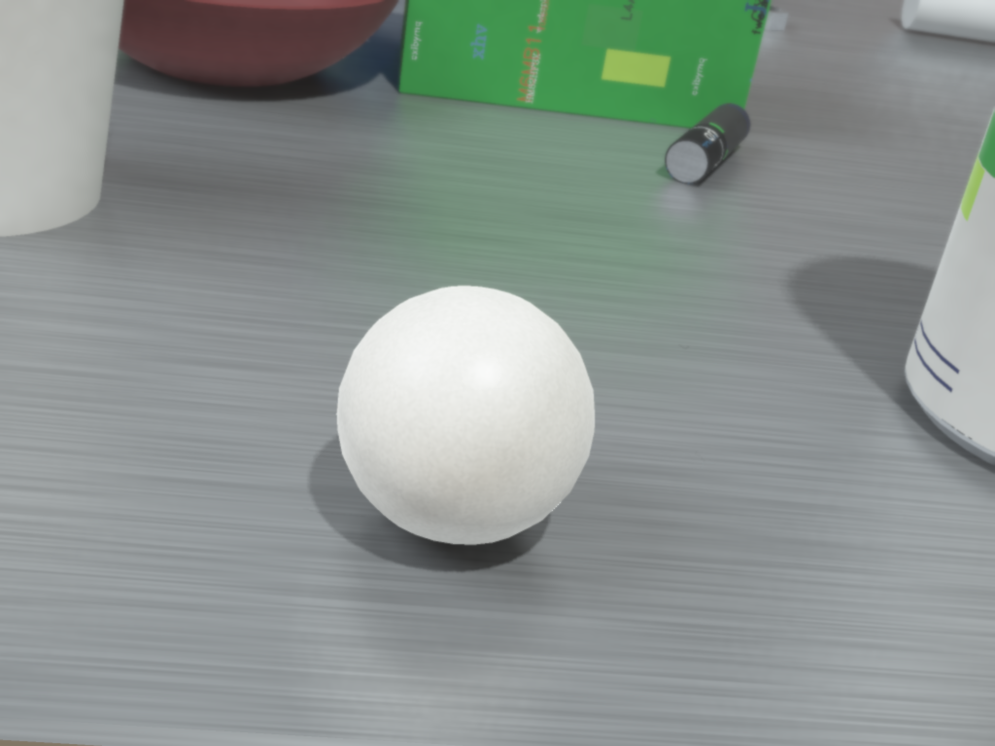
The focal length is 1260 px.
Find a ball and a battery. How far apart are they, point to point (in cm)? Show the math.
Ball: at (465, 415), depth ≈ 18.8 cm
Battery: at (706, 144), depth ≈ 38.3 cm
Offset across the image ≈ 10.2 cm
Depth offset = 38.3 − 18.8 = 19.5 cm
Straight-line distance = √(offset across the image² + depth offset²) = √(10.2² + 19.5²) = 22.0 cm
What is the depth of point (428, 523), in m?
0.197
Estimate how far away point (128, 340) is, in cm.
25.7
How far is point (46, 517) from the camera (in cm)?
20.5
